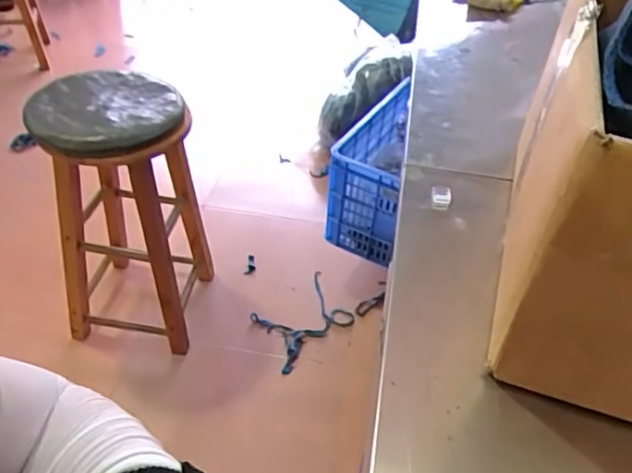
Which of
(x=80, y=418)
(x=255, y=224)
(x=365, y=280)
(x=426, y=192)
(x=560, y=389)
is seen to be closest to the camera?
(x=80, y=418)

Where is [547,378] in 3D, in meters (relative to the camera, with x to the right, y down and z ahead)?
(0.159, 0.097, 0.399)

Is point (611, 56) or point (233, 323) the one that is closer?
point (611, 56)

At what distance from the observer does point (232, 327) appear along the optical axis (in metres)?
1.51

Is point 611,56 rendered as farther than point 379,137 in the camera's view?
No

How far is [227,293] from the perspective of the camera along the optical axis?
1613mm

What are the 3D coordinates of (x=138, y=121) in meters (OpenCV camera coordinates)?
(-0.332, -0.215, 1.088)

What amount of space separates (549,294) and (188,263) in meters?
1.36

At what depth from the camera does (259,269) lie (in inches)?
66.51

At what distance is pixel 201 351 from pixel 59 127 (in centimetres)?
67.0

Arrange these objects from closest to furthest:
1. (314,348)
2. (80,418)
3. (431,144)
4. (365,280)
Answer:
(80,418) → (431,144) → (314,348) → (365,280)

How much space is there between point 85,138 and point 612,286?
3.062ft

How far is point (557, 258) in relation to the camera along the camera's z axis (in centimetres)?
33.3

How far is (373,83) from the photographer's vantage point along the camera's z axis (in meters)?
1.98

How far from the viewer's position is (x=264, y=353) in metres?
1.46

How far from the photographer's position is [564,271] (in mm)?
335

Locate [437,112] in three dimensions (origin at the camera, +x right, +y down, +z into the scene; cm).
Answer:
(15.0, -15.4, 72.1)

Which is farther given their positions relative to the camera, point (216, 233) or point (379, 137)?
point (216, 233)

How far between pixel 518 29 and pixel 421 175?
54.2cm

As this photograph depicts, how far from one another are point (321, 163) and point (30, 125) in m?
1.17

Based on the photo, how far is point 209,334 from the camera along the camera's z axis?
1.50m

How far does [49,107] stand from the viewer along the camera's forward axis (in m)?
1.10

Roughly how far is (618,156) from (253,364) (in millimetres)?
1255
